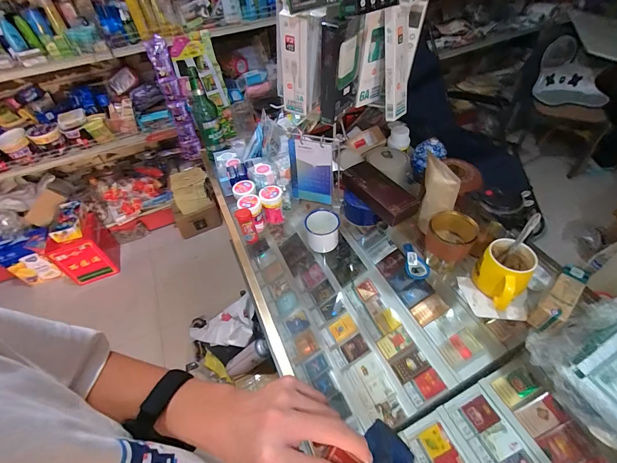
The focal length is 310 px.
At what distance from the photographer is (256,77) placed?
1856 mm

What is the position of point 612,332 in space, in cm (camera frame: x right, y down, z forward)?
(49.2, 16.4, 50.7)

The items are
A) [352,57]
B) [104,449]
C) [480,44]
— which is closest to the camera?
[104,449]

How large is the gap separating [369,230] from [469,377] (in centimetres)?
49.0

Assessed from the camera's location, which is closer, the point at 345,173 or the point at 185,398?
the point at 185,398

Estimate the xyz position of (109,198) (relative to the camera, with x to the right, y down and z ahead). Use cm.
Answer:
(-125.8, -21.1, 197.7)

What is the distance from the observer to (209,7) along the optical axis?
1650 mm

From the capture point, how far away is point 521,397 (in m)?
0.687

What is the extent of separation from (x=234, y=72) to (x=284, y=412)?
2.049m

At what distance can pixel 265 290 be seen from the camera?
1.113 m

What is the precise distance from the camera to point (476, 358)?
75.6cm

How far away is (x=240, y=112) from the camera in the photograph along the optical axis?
183.0cm

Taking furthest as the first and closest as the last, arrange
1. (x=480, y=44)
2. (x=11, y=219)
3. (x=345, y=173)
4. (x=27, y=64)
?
1. (x=480, y=44)
2. (x=11, y=219)
3. (x=27, y=64)
4. (x=345, y=173)

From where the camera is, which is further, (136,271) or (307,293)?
(136,271)

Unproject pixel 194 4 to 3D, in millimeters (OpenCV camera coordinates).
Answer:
(-570, -1135, 1564)

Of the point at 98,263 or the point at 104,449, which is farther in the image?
the point at 98,263

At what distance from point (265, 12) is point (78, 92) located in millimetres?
1072

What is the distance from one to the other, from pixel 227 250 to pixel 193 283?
0.287 metres

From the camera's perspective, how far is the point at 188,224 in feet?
6.922

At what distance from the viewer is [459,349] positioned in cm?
77.2

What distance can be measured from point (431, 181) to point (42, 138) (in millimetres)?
1913

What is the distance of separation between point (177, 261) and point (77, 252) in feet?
1.753

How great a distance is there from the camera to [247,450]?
27.1cm
